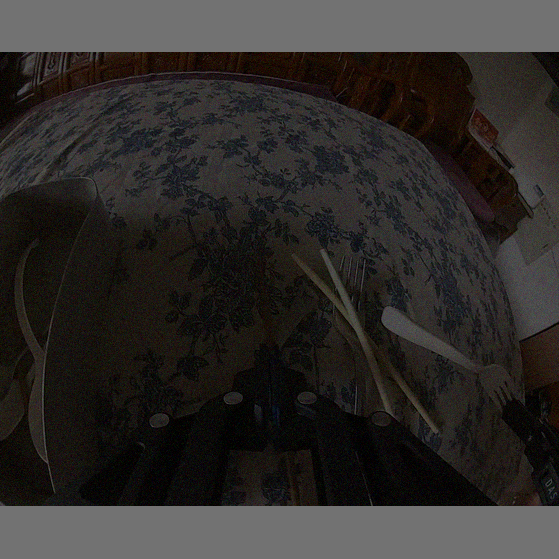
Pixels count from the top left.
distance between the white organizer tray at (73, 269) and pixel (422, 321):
10.1 inches.
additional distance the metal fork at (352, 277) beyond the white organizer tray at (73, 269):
4.1 inches.
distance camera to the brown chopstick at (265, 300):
6.1 inches.
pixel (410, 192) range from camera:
11.5 inches.
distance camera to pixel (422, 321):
7.3 inches.
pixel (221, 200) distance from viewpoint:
7.3 inches.
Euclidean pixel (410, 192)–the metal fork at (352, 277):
8.4 inches.
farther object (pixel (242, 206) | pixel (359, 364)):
Pixel (242, 206).
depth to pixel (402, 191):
11.2 inches.
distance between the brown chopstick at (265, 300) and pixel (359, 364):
3.2 inches.
